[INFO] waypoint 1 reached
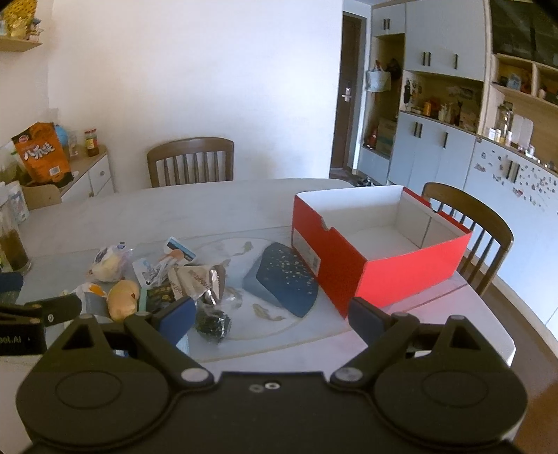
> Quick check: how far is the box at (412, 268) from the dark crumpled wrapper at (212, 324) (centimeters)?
28.8 cm
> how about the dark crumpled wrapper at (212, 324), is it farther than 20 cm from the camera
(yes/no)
yes
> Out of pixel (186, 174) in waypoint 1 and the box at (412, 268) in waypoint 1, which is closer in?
the box at (412, 268) in waypoint 1
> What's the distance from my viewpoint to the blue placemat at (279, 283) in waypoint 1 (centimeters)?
41.4 cm
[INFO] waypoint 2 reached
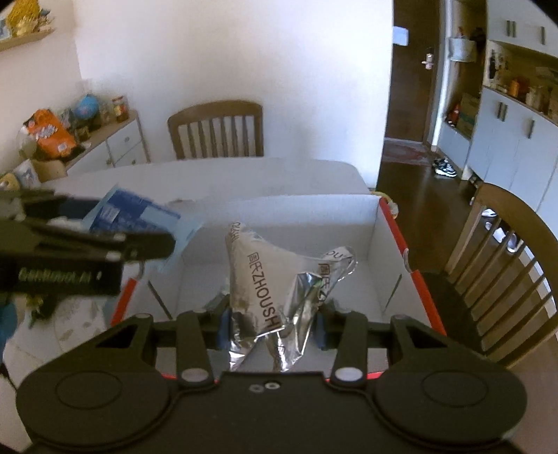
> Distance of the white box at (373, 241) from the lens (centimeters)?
33.3 cm
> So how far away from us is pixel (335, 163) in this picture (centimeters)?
61.8 cm
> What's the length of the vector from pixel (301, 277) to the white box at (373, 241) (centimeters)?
25.0 cm
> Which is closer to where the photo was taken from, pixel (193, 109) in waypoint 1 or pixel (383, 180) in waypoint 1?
pixel (193, 109) in waypoint 1
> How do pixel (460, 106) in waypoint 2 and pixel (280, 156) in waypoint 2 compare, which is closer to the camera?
pixel (280, 156) in waypoint 2
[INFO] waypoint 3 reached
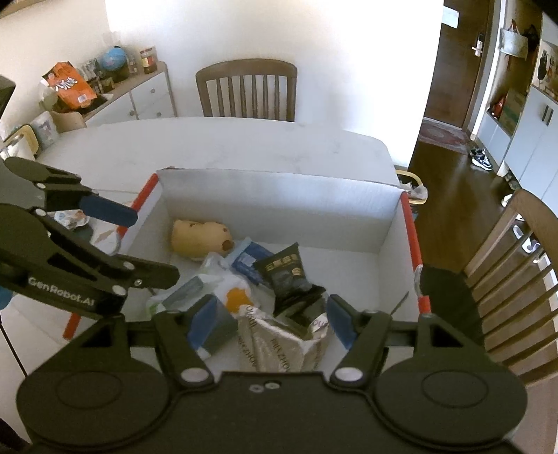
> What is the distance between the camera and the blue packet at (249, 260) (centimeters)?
29.9 cm
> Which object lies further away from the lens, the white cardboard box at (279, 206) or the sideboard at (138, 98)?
the sideboard
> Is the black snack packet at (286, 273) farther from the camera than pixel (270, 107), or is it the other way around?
pixel (270, 107)
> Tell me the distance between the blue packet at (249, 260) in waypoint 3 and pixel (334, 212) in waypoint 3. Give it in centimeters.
11.0 cm
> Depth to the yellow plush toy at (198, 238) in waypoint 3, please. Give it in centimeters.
28.9 cm
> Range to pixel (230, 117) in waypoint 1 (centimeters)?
126.8 cm
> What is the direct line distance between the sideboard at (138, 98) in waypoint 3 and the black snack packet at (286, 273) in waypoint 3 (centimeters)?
115.5 cm
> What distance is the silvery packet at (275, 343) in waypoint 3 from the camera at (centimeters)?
20.3 cm
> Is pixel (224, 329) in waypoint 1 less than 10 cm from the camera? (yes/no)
no
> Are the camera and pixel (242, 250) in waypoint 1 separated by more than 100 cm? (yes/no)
no
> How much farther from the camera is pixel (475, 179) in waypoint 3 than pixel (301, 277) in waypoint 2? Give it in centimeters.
160.6 cm
